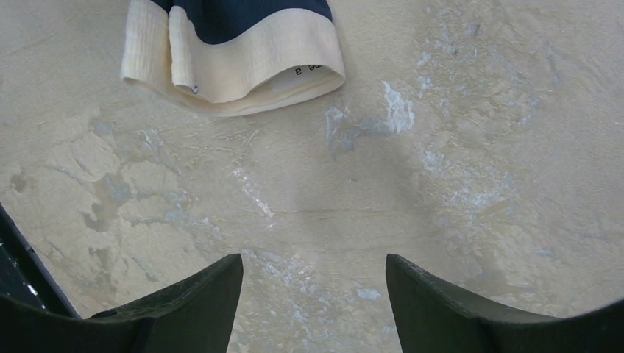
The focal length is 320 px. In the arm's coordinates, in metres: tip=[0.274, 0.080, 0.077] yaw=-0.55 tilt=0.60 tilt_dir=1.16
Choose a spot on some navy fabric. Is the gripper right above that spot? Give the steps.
Navy fabric: at (221, 18)
Going straight down, the gripper lands at: (322, 218)
Gap right in the image: about -0.063 m
Gap up in the image: about 0.128 m
Image right, in the arm's axes = (cos(yaw), sin(yaw)) = (cos(-0.55), sin(-0.55)) = (0.853, -0.523)
Image up, in the arm's axes = (-sin(yaw), cos(yaw)) = (0.523, 0.853)
Move = gap right * image right + gap up * image up = -0.063 * (0.853, -0.523) + 0.128 * (0.523, 0.853) = (0.013, 0.142) m
Target = tip + move = (0.274, 0.080) + (0.013, 0.142) = (0.287, 0.222) m
Length of the move = sqrt(0.013^2 + 0.142^2) = 0.143 m
Lined up (within 0.02 m)? 0.143 >= 0.02, so no
